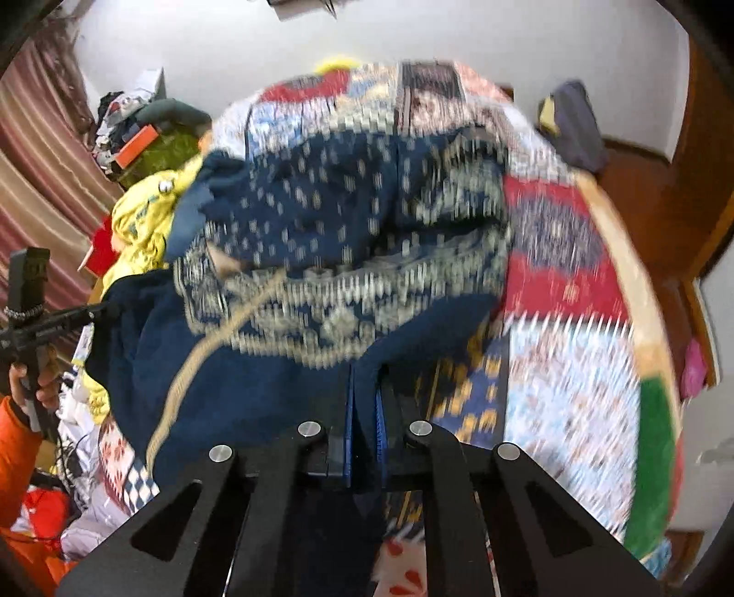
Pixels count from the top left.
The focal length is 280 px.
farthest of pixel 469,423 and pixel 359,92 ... Pixel 359,92.
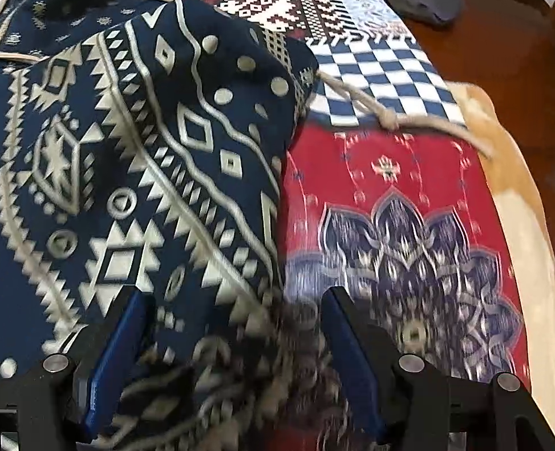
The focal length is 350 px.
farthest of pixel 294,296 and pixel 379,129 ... Pixel 379,129.
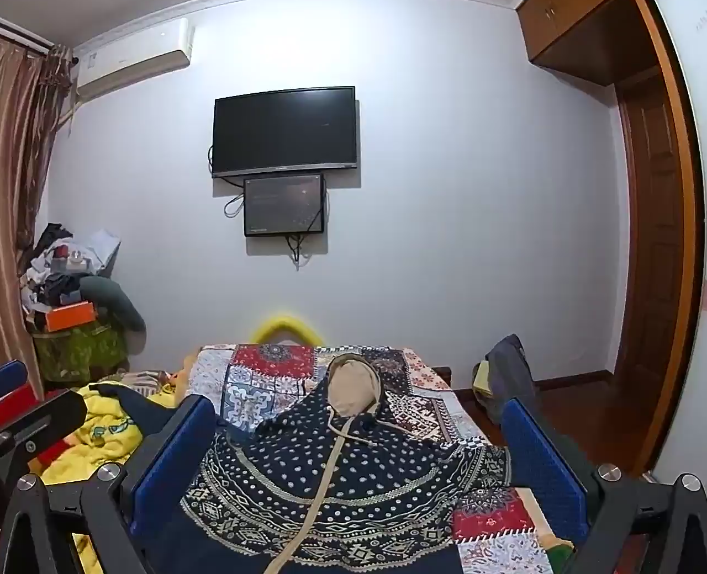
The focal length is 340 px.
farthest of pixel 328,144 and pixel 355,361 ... Pixel 328,144.
